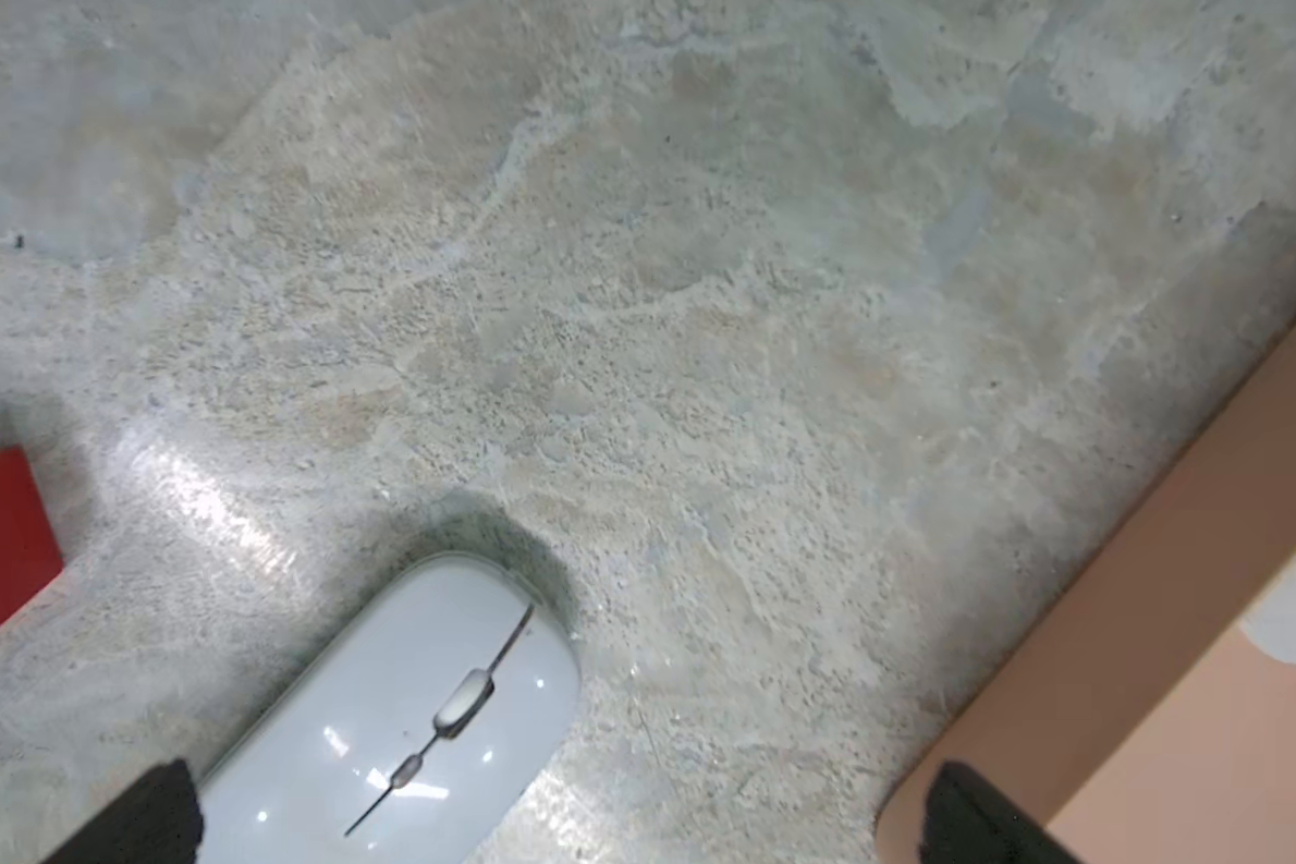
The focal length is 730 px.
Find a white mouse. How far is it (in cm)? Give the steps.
Pixel: (398, 750)
Opposite edges: (294, 687), (470, 852)
Size in pixels = √((470 − 294)² + (852 − 687)²) = 241 px
True size ≈ 5.4 cm
Distance from the camera = focal length × true size ÷ size in pixels = 730 × 5.4 ÷ 241 = 16.4 cm
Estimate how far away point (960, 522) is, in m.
0.19
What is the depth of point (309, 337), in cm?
16.7
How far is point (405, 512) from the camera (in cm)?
17.7
